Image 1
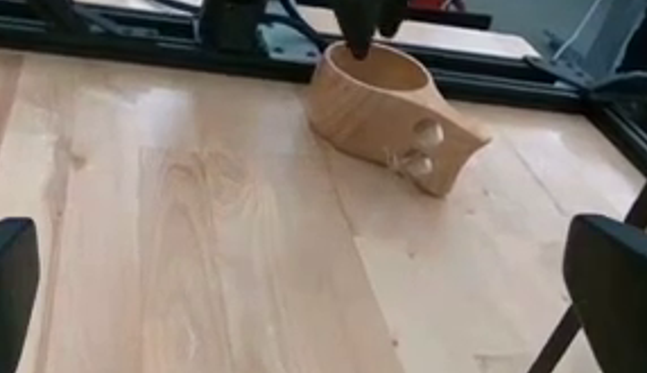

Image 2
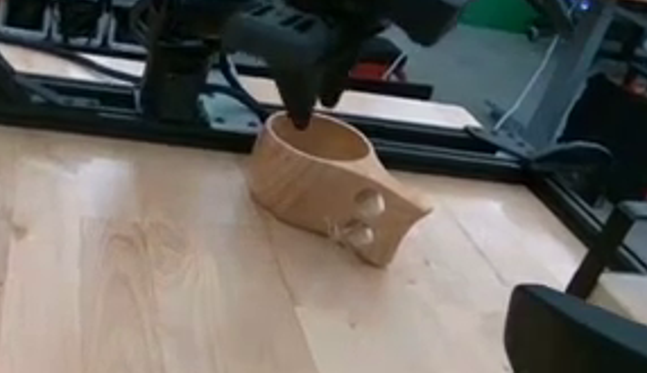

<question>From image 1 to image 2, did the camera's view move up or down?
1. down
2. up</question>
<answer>2.</answer>
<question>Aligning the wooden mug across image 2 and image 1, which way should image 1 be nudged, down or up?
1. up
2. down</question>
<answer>2.</answer>
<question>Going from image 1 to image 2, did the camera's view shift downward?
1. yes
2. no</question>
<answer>2.</answer>
